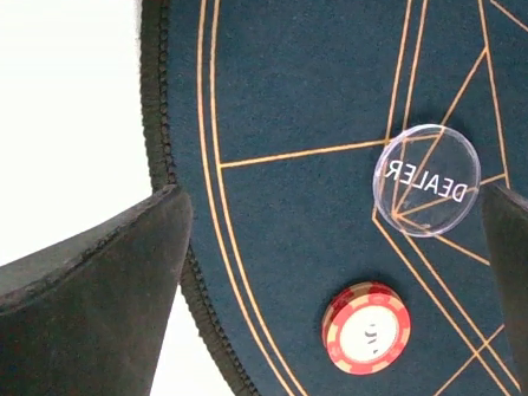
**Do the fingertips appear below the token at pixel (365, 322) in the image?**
No.

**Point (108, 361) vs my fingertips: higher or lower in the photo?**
Point (108, 361) is lower in the photo.

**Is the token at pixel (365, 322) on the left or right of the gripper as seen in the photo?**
That's right.

